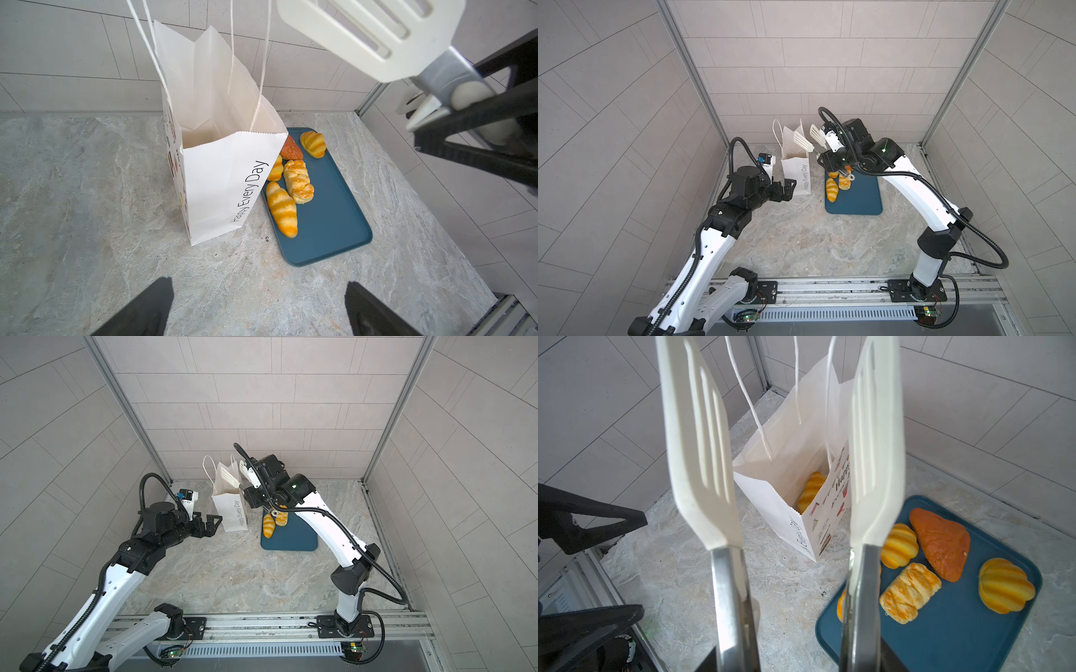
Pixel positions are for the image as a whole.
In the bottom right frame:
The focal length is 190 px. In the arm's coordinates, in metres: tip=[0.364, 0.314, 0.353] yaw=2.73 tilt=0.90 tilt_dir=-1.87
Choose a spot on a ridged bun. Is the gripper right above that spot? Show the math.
Ridged bun: pixel (1004, 586)
Going straight down, the gripper lands at: (818, 613)
Error right in the picture ≈ 0.327 m
Error up in the picture ≈ 0.038 m
Picture right, in the arm's axes = (cos(yaw), sin(yaw)) = (cos(2.73), sin(2.73)) = (-0.916, 0.400)
Picture up, in the arm's axes = (-sin(yaw), cos(yaw)) = (-0.400, -0.916)
Move = error right × picture right + error up × picture up = 0.327 × (-0.916, 0.400) + 0.038 × (-0.400, -0.916) = (-0.315, 0.096) m
Goal = tip + move = (0.364, 0.314) + (-0.315, 0.096) = (0.049, 0.410) m
Length of the move = √((-0.315)² + 0.096²) = 0.329 m
Lined up (within 0.02 m)? 0.329 ≥ 0.02, so no
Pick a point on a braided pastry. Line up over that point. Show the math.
Braided pastry: pixel (909, 591)
Going straight down, the gripper lands at: (818, 613)
Error right in the picture ≈ 0.170 m
Error up in the picture ≈ 0.031 m
Picture right, in the arm's axes = (cos(yaw), sin(yaw)) = (cos(2.73), sin(2.73)) = (-0.916, 0.400)
Picture up, in the arm's axes = (-sin(yaw), cos(yaw)) = (-0.400, -0.916)
Move = error right × picture right + error up × picture up = 0.170 × (-0.916, 0.400) + 0.031 × (-0.400, -0.916) = (-0.168, 0.040) m
Goal = tip + move = (0.364, 0.314) + (-0.168, 0.040) = (0.196, 0.354) m
Length of the move = √((-0.168)² + 0.040²) = 0.173 m
Already lined up (within 0.02 m)? 0.173 ≥ 0.02, so no
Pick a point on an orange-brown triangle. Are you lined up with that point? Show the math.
Orange-brown triangle: pixel (941, 542)
Going straight down, the gripper lands at: (818, 613)
Error right in the picture ≈ 0.245 m
Error up in the picture ≈ 0.114 m
Picture right, in the arm's axes = (cos(yaw), sin(yaw)) = (cos(2.73), sin(2.73)) = (-0.916, 0.400)
Picture up, in the arm's axes = (-sin(yaw), cos(yaw)) = (-0.400, -0.916)
Move = error right × picture right + error up × picture up = 0.245 × (-0.916, 0.400) + 0.114 × (-0.400, -0.916) = (-0.270, -0.006) m
Goal = tip + move = (0.364, 0.314) + (-0.270, -0.006) = (0.094, 0.308) m
Length of the move = √((-0.270)² + (-0.006)²) = 0.270 m
Lined up (within 0.02 m)? 0.270 ≥ 0.02, so no
